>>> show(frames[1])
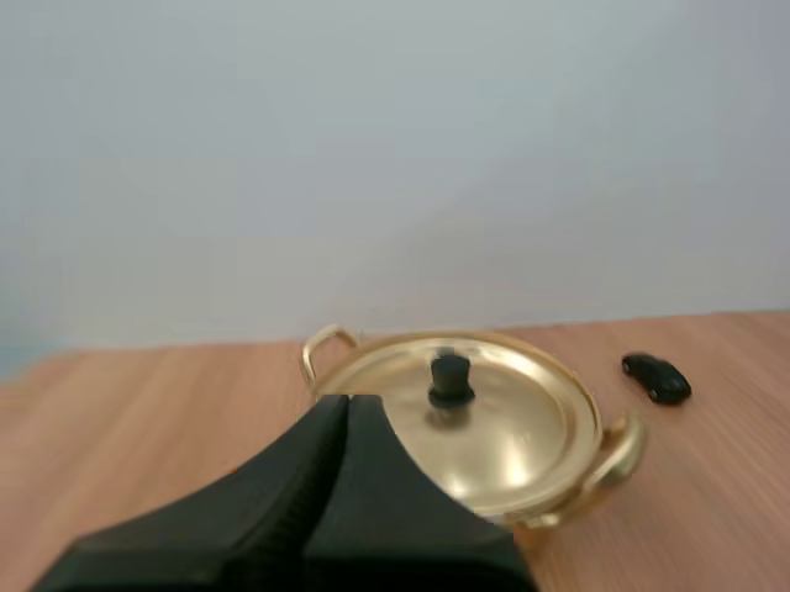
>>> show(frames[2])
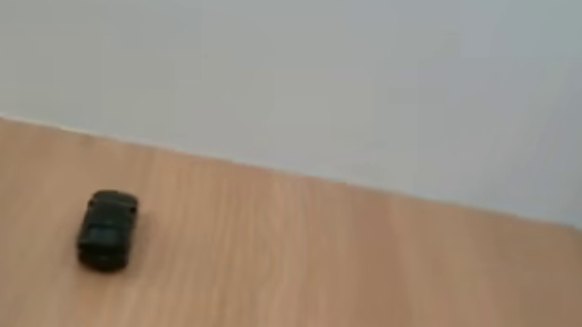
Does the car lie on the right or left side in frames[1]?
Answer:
Right
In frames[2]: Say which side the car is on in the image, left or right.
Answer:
Left
